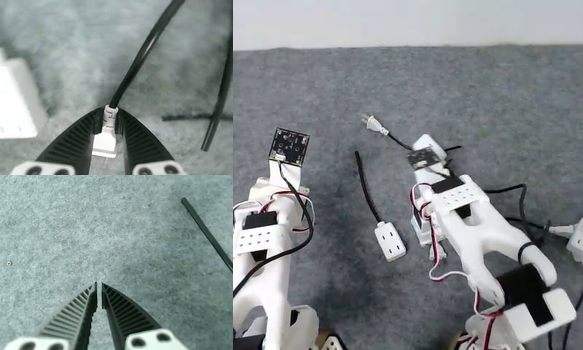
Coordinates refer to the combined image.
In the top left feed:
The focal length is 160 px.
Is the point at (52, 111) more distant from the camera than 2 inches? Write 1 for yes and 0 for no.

1

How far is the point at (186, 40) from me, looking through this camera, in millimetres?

97 millimetres

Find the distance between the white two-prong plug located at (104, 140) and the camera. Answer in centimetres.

12.0 centimetres

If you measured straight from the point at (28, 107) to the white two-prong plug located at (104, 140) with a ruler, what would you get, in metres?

0.056 metres

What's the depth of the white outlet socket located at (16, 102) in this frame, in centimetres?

9.4 centimetres

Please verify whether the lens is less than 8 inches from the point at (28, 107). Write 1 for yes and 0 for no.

1

